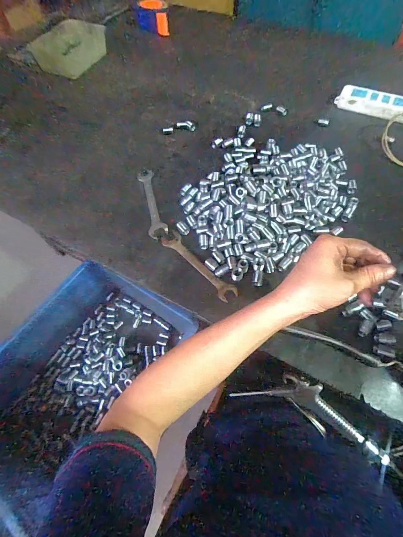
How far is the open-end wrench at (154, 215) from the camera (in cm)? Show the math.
Edges: (143, 170), (157, 239)
Physical size across the line of sight ≈ 14.3 cm
Apparent size = √((157 - 143)² + (239 - 170)²) = 70 px
Focal length ≈ 270 px
Depth = focal length · physical size / apparent size = 270 · 14.3 / 70 = 55.2 cm
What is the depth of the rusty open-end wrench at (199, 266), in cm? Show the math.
Edges: (170, 234), (236, 296)
Physical size across the line of sight ≈ 15.8 cm
Apparent size = √((236 - 170)² + (296 - 234)²) = 91 px
Depth = focal length · physical size / apparent size = 270 · 15.8 / 91 = 46.9 cm
